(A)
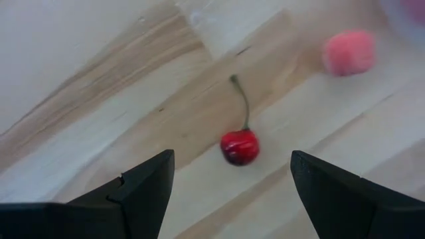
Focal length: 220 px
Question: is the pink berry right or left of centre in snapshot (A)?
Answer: right

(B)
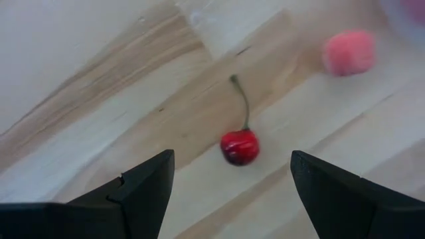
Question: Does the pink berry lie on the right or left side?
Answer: right

